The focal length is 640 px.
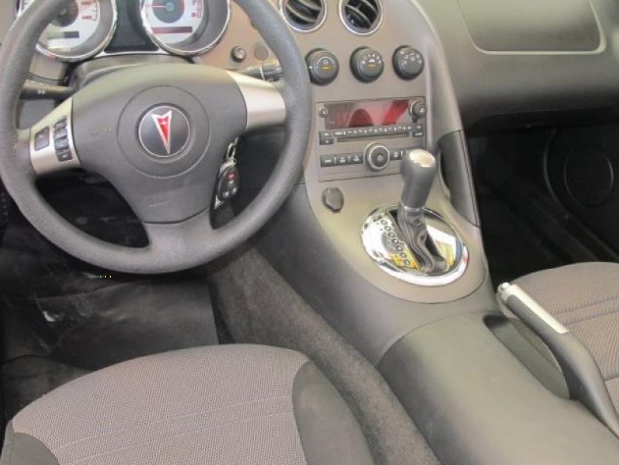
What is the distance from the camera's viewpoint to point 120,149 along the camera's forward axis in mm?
904

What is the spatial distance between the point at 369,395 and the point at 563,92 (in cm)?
102

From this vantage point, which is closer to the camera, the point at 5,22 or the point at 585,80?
the point at 5,22

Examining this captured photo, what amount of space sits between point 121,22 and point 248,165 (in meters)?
0.40

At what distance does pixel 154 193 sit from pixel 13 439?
1.34 feet

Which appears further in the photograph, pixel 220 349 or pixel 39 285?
pixel 39 285

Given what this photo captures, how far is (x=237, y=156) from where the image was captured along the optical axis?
127 cm

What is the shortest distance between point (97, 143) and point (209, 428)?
0.44 meters

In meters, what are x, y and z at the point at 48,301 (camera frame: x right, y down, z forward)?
(-0.65, 0.17, 1.59)

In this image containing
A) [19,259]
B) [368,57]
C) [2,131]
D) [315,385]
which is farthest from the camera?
[19,259]

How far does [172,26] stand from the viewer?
3.74 feet

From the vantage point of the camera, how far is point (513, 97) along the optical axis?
5.33ft

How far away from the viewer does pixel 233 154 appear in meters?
1.11

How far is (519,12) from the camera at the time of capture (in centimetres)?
164

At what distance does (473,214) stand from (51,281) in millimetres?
1021

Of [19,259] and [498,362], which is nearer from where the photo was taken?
[498,362]

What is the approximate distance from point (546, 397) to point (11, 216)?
126 cm

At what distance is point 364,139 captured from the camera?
1292mm

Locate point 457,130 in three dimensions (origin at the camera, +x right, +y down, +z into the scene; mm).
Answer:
(309, -212, 1348)

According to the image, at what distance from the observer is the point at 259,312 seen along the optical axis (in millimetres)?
1531

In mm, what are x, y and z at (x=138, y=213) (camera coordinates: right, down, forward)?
(-261, -29, 978)

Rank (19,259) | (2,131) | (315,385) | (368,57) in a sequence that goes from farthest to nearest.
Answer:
(19,259) > (368,57) > (315,385) > (2,131)

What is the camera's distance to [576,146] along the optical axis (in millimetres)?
2025
